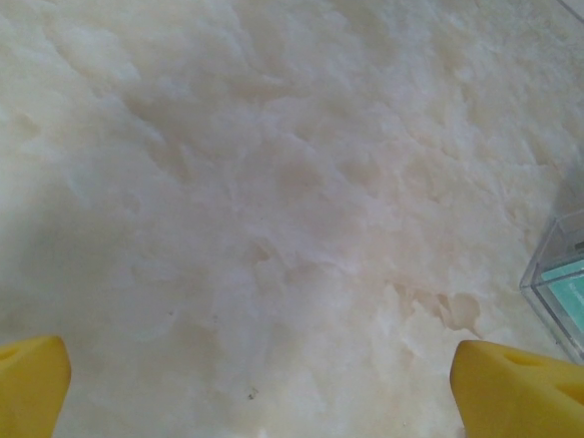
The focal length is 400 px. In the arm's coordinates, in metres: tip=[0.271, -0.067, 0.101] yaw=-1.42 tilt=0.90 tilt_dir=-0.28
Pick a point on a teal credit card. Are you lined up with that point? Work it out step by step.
Teal credit card: pixel (567, 291)
Spot straight below the gripper: (162, 354)
Offset right in the picture ≈ 0.286 m
Offset up in the picture ≈ 0.043 m
Picture right, in the arm's axes = (cos(yaw), sin(yaw)) = (cos(-1.42), sin(-1.42)) = (0.150, -0.989)
Picture up, in the arm's axes = (-sin(yaw), cos(yaw)) = (0.989, 0.150)
Move = offset right × picture right + offset up × picture up = 0.286 × (0.150, -0.989) + 0.043 × (0.989, 0.150) = (0.085, -0.276) m
Target = tip + move = (0.271, -0.067) + (0.085, -0.276) = (0.356, -0.343) m
Distance to move = √(0.085² + (-0.276)²) = 0.289 m
Lined up (within 0.02 m)? 0.289 ≥ 0.02, so no
